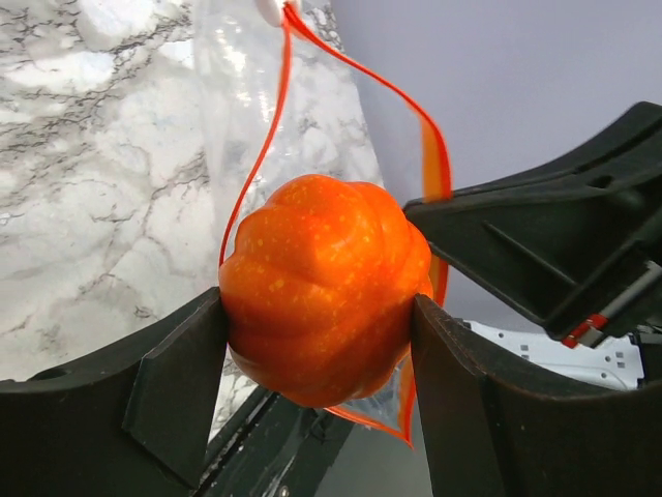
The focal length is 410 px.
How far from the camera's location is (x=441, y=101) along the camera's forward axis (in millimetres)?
634

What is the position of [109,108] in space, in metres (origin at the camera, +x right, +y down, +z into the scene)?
(-0.162, -0.104, 0.289)

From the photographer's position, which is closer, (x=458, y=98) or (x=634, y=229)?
(x=634, y=229)

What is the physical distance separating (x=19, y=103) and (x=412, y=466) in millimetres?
670

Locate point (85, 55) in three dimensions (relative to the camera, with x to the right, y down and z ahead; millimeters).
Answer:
(-173, -138, 278)

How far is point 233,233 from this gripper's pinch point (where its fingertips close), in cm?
24.9

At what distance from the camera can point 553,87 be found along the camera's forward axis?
1.850 feet

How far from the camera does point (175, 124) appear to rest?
33.7 centimetres

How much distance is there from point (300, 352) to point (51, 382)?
0.220ft

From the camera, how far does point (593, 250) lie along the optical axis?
17.1 cm

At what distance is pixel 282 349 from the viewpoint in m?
0.122

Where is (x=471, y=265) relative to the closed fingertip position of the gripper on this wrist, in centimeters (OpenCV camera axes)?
(6.8, -1.3, 3.4)

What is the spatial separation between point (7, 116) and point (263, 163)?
0.226 m

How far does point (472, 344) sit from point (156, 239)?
0.903ft

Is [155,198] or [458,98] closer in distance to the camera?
[155,198]

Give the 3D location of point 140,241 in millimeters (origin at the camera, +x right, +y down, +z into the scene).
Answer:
(-143, -9, 298)

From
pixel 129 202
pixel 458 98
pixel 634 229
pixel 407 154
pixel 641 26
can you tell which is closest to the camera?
pixel 634 229

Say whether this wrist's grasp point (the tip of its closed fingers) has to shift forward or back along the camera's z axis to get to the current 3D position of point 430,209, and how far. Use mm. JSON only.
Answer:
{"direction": "forward", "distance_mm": 25}

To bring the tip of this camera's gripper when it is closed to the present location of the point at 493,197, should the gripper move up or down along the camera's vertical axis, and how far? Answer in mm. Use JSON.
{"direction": "up", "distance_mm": 42}

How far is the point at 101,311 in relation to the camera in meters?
0.268

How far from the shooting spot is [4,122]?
0.766 feet

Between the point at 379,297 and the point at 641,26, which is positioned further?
the point at 641,26

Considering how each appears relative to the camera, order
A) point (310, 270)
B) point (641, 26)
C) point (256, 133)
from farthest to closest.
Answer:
point (641, 26) > point (256, 133) > point (310, 270)

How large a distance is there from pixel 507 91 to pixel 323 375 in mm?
600

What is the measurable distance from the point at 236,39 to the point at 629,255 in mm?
400

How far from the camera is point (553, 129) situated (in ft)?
1.924

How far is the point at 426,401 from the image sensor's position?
0.372 feet
